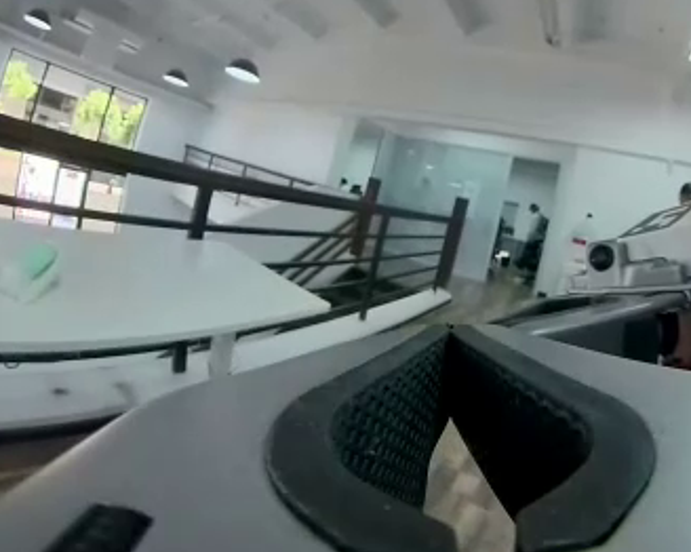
Tell me the distance between the spot at pixel x=146, y=196 and the spot at pixel x=298, y=47. [meters]
About 5.61 meters
Which object has the greater depth, the spot at pixel x=184, y=144 or the spot at pixel x=502, y=205?
The spot at pixel x=184, y=144
Is the spot at pixel x=298, y=47 in front of the spot at pixel x=180, y=300, as seen from the camera? (Y/N)
N
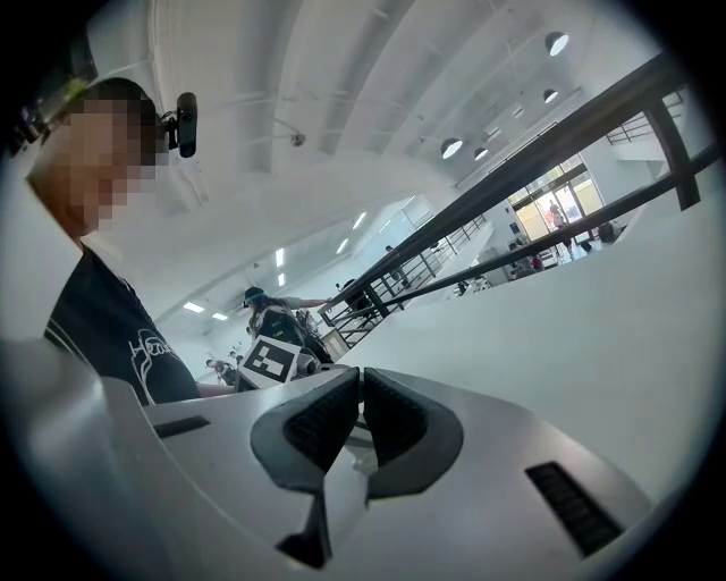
Tell me the distance between the spot at pixel x=354, y=246 and the spot at pixel x=228, y=200. [meters]
About 5.12 meters
Which object has the greater depth, the spot at pixel x=418, y=176 or the spot at pixel x=354, y=246?
The spot at pixel x=354, y=246
Is the spot at pixel x=366, y=252 in front of the spot at pixel x=376, y=137, as seen from the camera? (Y/N)
N
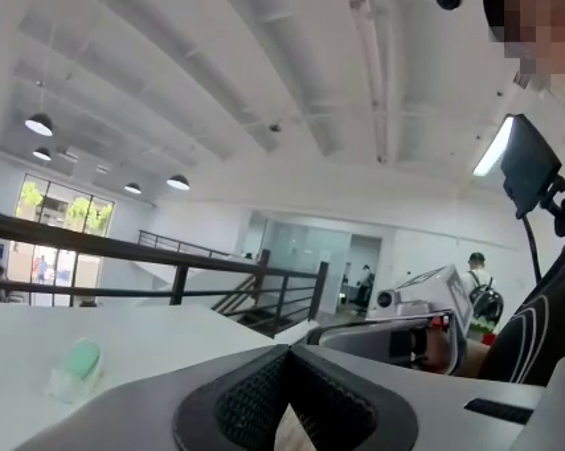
Tell me the distance between the spot at pixel x=175, y=303 and the spot at pixel x=361, y=87. [meters]
About 3.51 meters
Which object has the greater depth, the spot at pixel x=353, y=237 or the spot at pixel x=420, y=192?
The spot at pixel x=353, y=237
Is the spot at pixel x=409, y=159 in front of the spot at pixel x=253, y=134, as seen from the camera? (Y/N)
Y
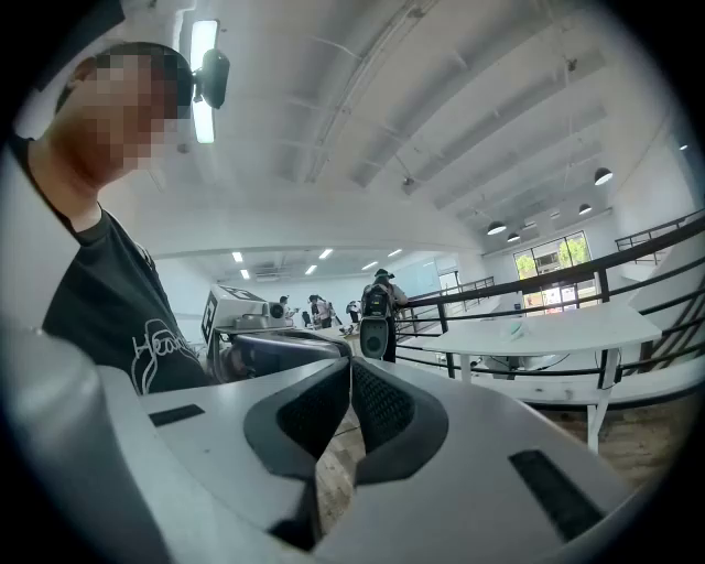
Tell me the distance between the spot at pixel x=466, y=297 and the spot at pixel x=282, y=171. [meters]
About 3.48 meters
Which object has the greater depth, the spot at pixel x=505, y=227 or the spot at pixel x=282, y=171?
The spot at pixel x=505, y=227
Is the spot at pixel x=447, y=323 in front of the spot at pixel x=299, y=205, as seen from the camera? (Y/N)
Y
